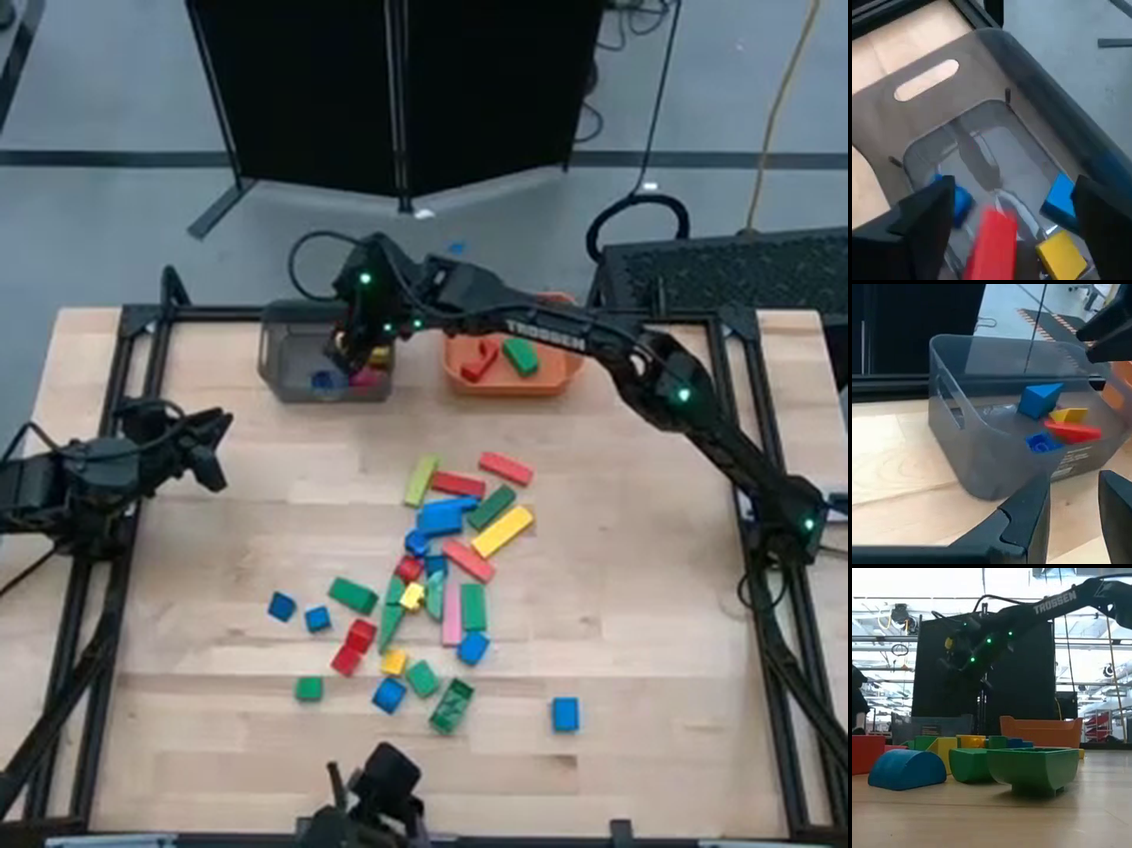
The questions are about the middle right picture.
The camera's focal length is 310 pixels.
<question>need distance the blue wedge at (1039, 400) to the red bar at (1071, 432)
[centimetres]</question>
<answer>about 5.4 centimetres</answer>
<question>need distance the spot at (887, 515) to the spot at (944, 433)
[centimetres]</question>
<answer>about 8.3 centimetres</answer>
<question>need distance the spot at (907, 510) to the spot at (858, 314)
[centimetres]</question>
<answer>about 111.1 centimetres</answer>
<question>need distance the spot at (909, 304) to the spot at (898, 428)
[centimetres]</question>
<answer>about 108.2 centimetres</answer>
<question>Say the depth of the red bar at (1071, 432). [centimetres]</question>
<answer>about 32.8 centimetres</answer>
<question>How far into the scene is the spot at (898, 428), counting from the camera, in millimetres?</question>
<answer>about 305 millimetres</answer>
